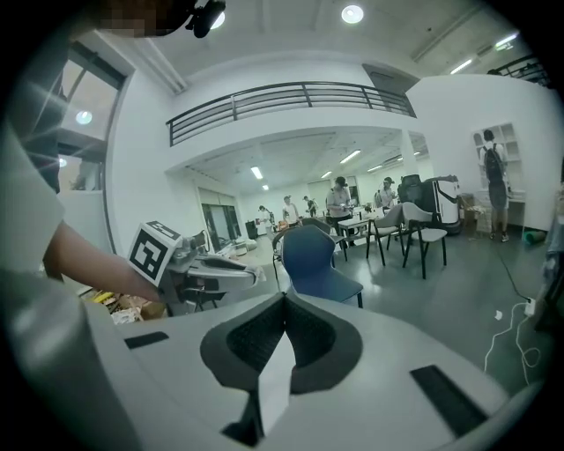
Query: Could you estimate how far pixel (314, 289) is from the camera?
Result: 0.90m
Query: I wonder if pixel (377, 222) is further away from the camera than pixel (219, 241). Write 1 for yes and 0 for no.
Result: 0
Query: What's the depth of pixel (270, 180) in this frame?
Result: 5.42m
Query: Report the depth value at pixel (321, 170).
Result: 5.39m
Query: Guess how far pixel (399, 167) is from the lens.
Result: 5.31m
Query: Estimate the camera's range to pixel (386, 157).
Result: 4.98m
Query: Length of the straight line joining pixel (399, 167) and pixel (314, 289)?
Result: 7.96m
